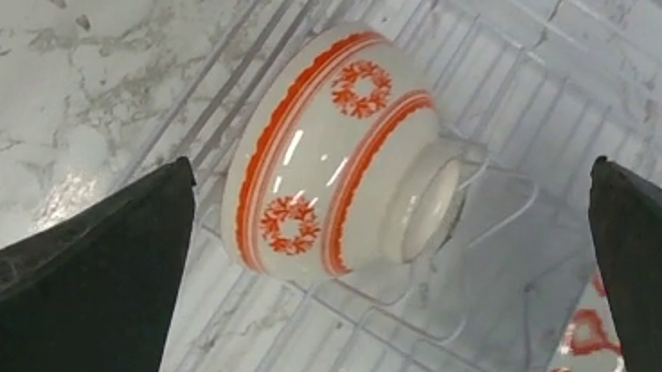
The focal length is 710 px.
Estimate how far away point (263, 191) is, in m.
0.248
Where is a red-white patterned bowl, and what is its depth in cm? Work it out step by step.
Location: (342, 178)
Edge pixels: (295, 278), (405, 58)
Size in pixels = √((405 − 295)² + (278 − 58)²) = 246 px
Physical size ≈ 9.5 cm
Depth = focal length × physical size / size in pixels = 710 × 9.5 / 246 = 27.4 cm
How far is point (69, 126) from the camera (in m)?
0.351
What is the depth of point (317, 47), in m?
0.261
